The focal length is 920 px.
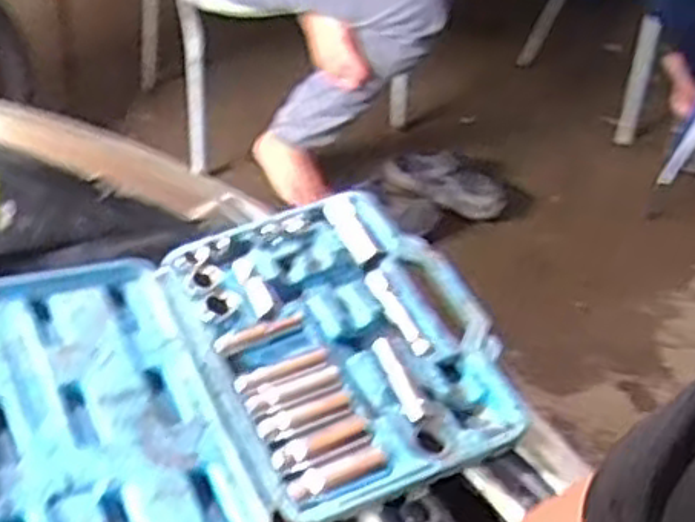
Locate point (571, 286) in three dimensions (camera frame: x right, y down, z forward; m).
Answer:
(0.447, 0.054, 1.957)

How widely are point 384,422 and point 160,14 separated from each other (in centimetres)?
165.9

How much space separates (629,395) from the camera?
5.770 feet

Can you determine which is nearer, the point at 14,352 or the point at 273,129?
the point at 14,352

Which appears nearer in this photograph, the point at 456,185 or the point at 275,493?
the point at 275,493

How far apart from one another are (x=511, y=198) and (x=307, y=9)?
615mm

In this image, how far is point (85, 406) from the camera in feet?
1.939

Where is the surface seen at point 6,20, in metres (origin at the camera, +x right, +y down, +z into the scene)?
(-0.721, -0.511, 1.908)

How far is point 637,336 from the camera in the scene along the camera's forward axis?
1.867 m

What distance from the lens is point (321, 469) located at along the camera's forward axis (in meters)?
0.588

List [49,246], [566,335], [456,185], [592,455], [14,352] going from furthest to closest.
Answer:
1. [456,185]
2. [566,335]
3. [592,455]
4. [49,246]
5. [14,352]

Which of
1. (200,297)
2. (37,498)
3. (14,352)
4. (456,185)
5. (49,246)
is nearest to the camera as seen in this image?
(37,498)

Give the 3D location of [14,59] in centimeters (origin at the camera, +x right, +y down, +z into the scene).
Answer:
(-71.7, -43.8, 194.1)

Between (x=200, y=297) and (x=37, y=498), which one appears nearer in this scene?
(x=37, y=498)

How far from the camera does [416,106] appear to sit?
7.723 feet

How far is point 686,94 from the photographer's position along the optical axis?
7.760ft

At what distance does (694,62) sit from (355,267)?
1.809 metres

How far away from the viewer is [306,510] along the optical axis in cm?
57.2

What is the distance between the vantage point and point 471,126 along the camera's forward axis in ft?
7.878

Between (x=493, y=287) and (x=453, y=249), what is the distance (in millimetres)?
121

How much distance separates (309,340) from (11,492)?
23.3 cm

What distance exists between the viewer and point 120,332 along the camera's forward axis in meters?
0.639

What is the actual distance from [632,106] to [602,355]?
0.778 meters
